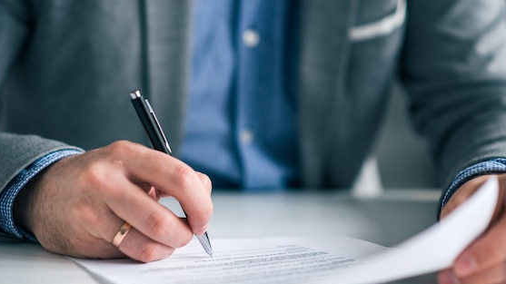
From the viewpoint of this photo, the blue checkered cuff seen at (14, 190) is 55.6 cm away.
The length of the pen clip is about 4.2 cm.
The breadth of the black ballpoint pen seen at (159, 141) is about 1.0 cm.
